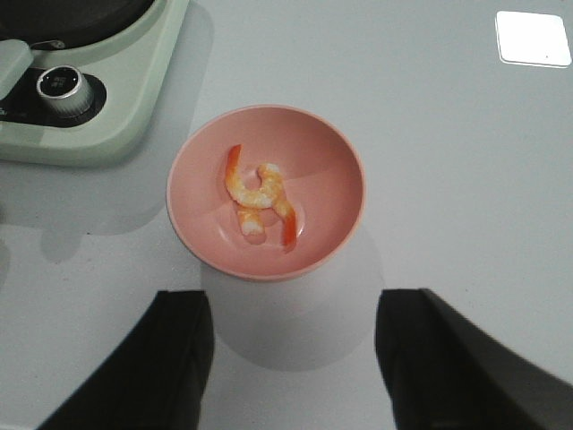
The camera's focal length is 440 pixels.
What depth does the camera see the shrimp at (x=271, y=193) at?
338 mm

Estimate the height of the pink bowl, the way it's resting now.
59 mm

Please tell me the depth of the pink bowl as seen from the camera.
337 mm

